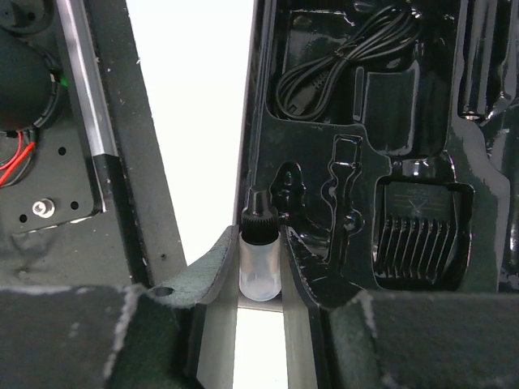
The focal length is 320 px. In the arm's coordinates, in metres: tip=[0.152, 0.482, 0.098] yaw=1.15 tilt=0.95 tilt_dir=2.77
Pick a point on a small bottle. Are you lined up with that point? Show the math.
Small bottle: at (260, 273)
Spot straight below the gripper: (260, 232)
Error right in the image ~ 0.000 m
Error up in the image ~ -0.017 m
Image right, in the arm's axes = (cos(yaw), sin(yaw)) = (cos(1.15), sin(1.15)) = (0.408, 0.913)
Image up, in the arm's axes = (-sin(yaw), cos(yaw)) = (-0.913, 0.408)
Move = error right * image right + error up * image up = 0.000 * (0.408, 0.913) + (-0.017) * (-0.913, 0.408) = (0.016, -0.007) m
Target = tip + move = (0.152, 0.482) + (0.016, -0.007) = (0.168, 0.475) m
Length of the move = sqrt(0.016**2 + (-0.007)**2) = 0.017 m
Lined up (within 0.02 m)? 0.017 < 0.02, so yes
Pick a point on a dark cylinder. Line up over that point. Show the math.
Dark cylinder: at (26, 83)
Spot straight below the gripper: (260, 232)
Error right in the image ~ -0.151 m
Error up in the image ~ 0.092 m
Image right, in the arm's axes = (cos(yaw), sin(yaw)) = (cos(1.15), sin(1.15)) = (0.408, 0.913)
Image up, in the arm's axes = (-sin(yaw), cos(yaw)) = (-0.913, 0.408)
Move = error right * image right + error up * image up = -0.151 * (0.408, 0.913) + 0.092 * (-0.913, 0.408) = (-0.146, -0.100) m
Target = tip + move = (0.152, 0.482) + (-0.146, -0.100) = (0.006, 0.382) m
Length of the move = sqrt((-0.146)**2 + (-0.100)**2) = 0.177 m
Already lined up (within 0.02 m)? 0.177 >= 0.02, so no
